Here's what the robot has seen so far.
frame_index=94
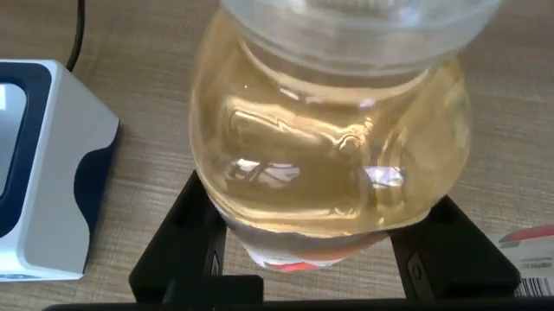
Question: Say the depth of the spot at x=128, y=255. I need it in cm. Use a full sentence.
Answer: Measured from the camera, the spot at x=128, y=255 is 16.7 cm away.

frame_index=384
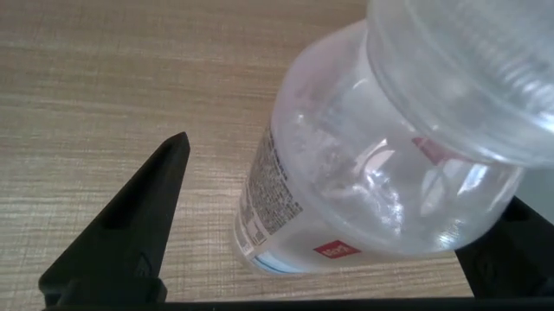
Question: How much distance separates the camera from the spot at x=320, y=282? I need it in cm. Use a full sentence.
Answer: The z-distance from the camera to the spot at x=320, y=282 is 18.4 cm.

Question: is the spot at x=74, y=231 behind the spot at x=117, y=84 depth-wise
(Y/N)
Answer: N

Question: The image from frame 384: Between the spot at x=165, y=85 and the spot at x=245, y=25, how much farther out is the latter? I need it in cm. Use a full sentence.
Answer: The front-to-back separation from the spot at x=165, y=85 back to the spot at x=245, y=25 is 4.9 cm.

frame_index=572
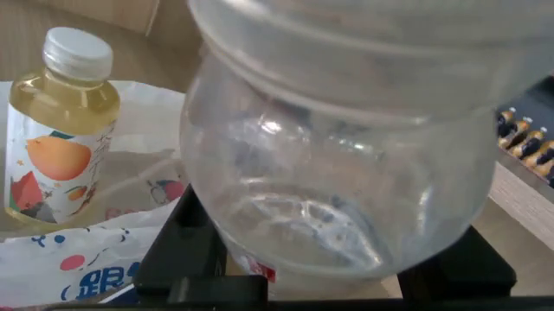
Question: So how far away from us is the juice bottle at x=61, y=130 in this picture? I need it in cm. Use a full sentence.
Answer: The camera's distance to the juice bottle at x=61, y=130 comes out to 19.7 cm.

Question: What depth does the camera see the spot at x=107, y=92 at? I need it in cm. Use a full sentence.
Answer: Measured from the camera, the spot at x=107, y=92 is 21.2 cm away.

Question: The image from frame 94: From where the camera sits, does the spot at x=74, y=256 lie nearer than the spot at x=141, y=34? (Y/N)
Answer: Y

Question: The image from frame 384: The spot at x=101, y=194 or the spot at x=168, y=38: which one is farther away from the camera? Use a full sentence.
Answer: Of the spot at x=101, y=194 and the spot at x=168, y=38, the one sitting further away is the spot at x=168, y=38.

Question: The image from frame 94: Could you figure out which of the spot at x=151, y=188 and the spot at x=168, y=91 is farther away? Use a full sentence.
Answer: Seen from the camera, of the spot at x=151, y=188 and the spot at x=168, y=91 the further one is the spot at x=168, y=91.

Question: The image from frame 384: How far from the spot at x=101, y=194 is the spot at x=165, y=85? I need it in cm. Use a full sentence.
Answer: The spot at x=165, y=85 and the spot at x=101, y=194 sit about 9.5 cm from each other.

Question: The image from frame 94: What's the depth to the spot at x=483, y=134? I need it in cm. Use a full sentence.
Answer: Measured from the camera, the spot at x=483, y=134 is 21.2 cm away.

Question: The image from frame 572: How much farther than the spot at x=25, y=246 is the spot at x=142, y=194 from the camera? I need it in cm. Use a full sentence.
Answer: The spot at x=142, y=194 is farther from the camera than the spot at x=25, y=246 by 16.3 cm.

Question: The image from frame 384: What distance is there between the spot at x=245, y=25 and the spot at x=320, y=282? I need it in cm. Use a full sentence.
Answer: The spot at x=320, y=282 lies at a distance from the spot at x=245, y=25 of about 23.4 cm.

